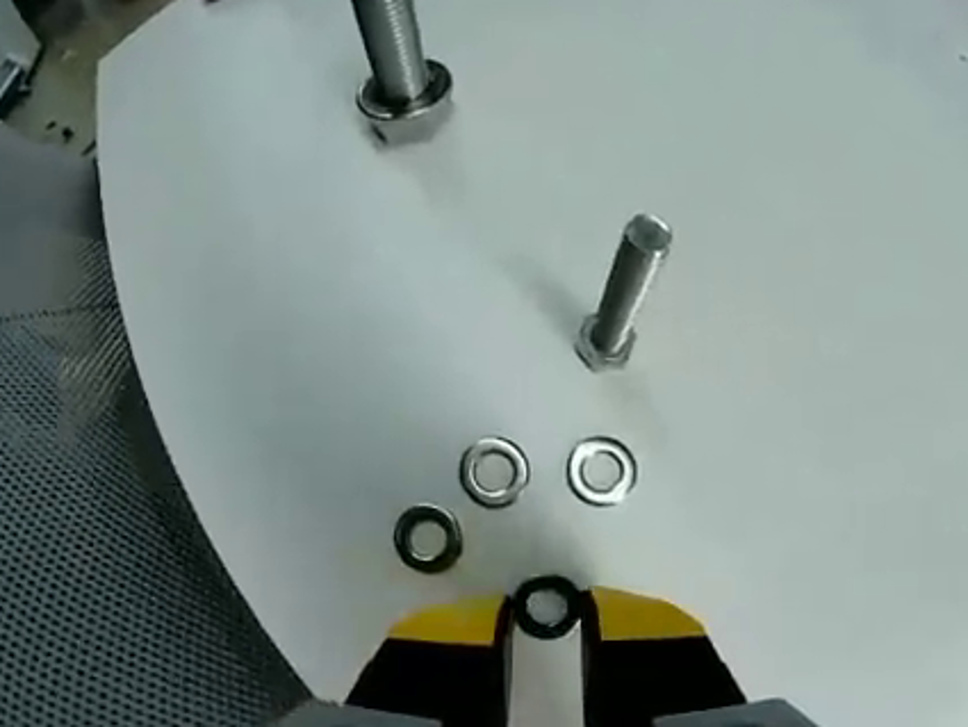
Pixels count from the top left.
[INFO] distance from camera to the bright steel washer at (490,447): 133 millimetres
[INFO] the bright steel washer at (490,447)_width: 19 millimetres
